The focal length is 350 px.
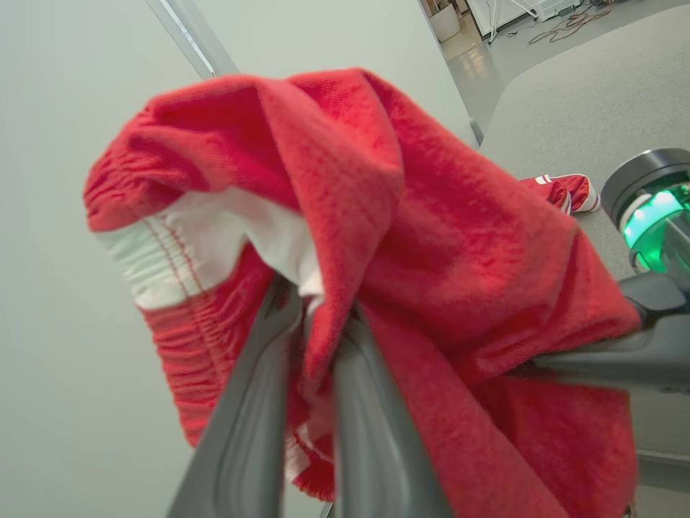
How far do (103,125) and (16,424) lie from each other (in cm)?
39.8

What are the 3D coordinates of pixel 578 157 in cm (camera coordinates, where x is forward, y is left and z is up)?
(62.5, -39.3, 17.3)

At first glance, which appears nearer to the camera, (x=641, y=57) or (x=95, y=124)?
(x=95, y=124)

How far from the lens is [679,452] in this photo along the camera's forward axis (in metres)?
0.460

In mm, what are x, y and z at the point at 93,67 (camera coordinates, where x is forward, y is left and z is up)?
(438, 357, 273)

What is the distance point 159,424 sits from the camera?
0.480 meters

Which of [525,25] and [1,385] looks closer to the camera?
[1,385]

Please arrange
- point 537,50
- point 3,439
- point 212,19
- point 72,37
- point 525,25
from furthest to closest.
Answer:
point 525,25 > point 537,50 > point 212,19 > point 72,37 > point 3,439

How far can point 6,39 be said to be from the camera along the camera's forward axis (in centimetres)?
35.9

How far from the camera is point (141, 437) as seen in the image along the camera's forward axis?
0.459m

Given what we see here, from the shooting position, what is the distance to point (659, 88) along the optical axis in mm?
657

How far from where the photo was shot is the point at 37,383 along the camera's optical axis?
0.371 metres

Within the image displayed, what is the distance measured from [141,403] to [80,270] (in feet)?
0.669

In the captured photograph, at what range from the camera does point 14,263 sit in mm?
359

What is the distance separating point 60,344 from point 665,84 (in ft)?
3.462

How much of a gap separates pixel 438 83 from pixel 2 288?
1.373m

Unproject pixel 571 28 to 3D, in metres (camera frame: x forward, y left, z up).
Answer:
(2.503, -1.583, 1.611)

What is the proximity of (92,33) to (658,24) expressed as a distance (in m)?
1.206

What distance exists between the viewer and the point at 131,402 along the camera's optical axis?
454mm

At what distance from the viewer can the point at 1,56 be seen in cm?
35.4

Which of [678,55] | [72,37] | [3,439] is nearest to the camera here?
[3,439]

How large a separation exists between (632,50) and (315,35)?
0.737 m

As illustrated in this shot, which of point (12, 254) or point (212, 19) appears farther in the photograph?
point (212, 19)
